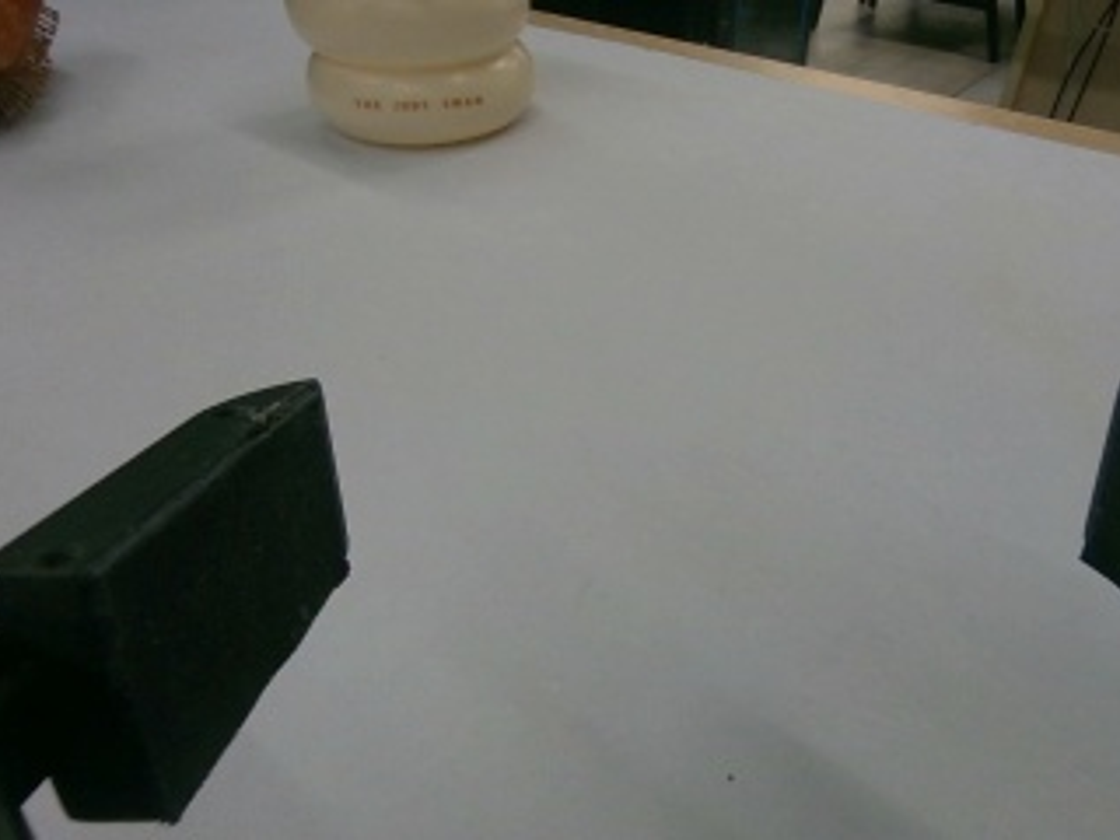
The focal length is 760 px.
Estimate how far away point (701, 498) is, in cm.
17.9
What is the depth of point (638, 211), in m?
0.293
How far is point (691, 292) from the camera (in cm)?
24.9
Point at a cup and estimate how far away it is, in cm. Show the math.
Position in the image: (418, 71)
Edge pixels: (309, 73), (533, 73)
Span in the image = 533 - 309 = 224 px
True span ≈ 9.6 cm
Depth = focal length * true span / span in the image = 760 * 9.6 / 224 = 32.6 cm
